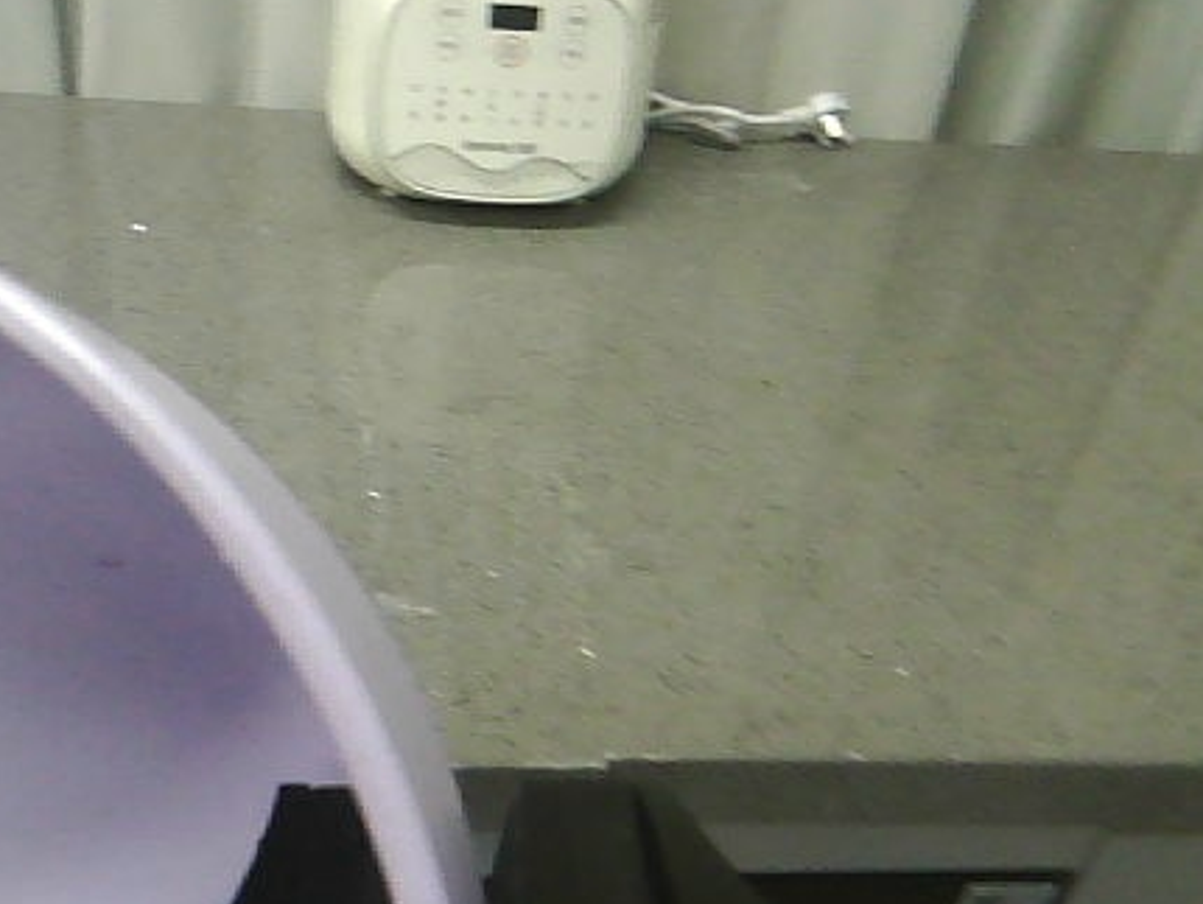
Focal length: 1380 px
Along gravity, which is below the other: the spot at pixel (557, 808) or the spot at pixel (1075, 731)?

the spot at pixel (1075, 731)

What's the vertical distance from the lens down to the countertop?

15.0 inches

